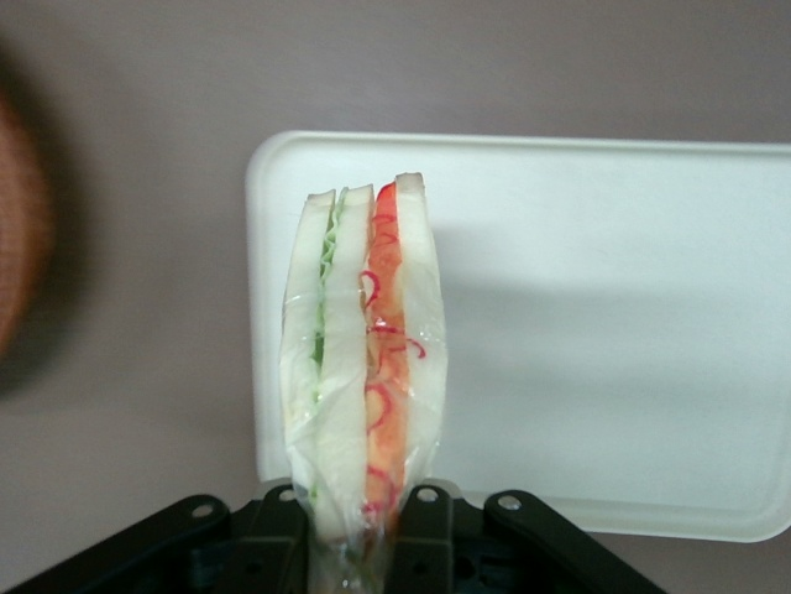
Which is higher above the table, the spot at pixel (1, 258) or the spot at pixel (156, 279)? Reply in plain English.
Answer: It's the spot at pixel (1, 258).
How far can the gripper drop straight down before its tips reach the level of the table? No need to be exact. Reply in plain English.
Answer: I'd estimate 17 centimetres.
